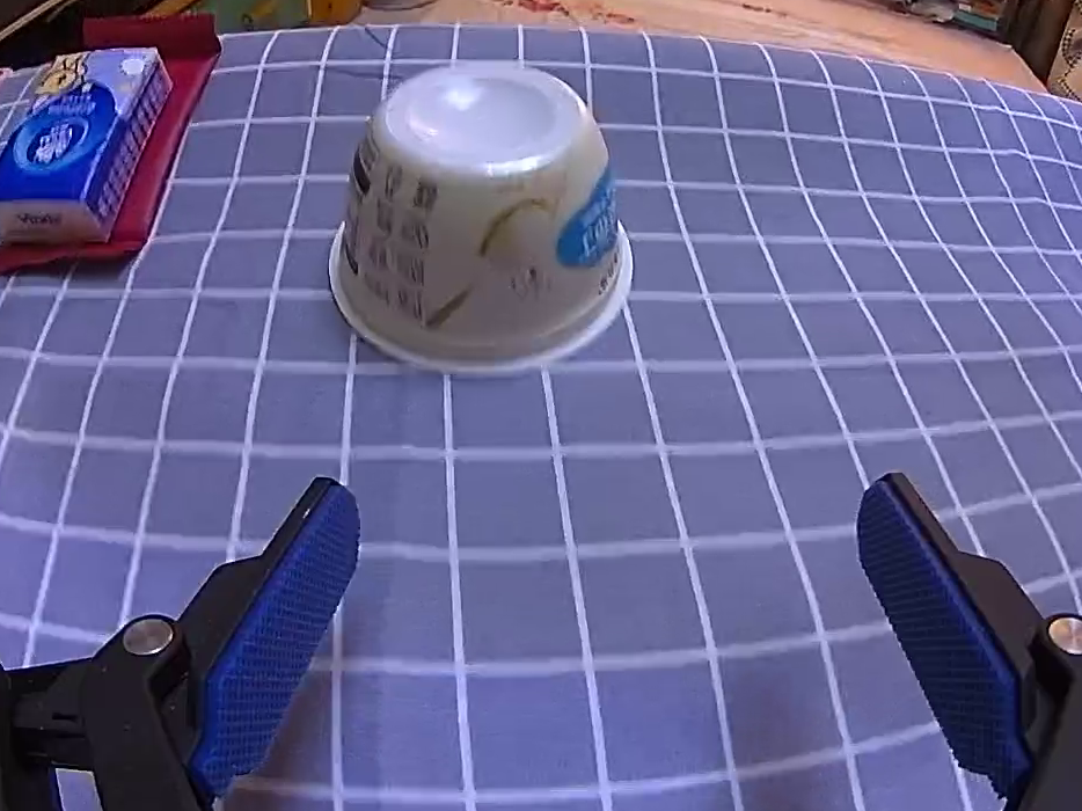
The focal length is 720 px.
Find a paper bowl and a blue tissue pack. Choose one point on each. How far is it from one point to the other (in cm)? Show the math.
Paper bowl: pixel (480, 248), depth ≈ 17.0 cm
Blue tissue pack: pixel (61, 175), depth ≈ 18.1 cm
Offset in the image plane ≈ 14.9 cm
Depth offset = 18.1 - 17.0 = 1.1 cm
Total distance = sqrt(offset in the image plane^2 + depth offset^2) = sqrt(14.9^2 + 1.1^2) = 14.9 cm
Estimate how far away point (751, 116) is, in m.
0.274
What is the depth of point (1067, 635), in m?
0.064
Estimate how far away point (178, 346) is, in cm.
17.7
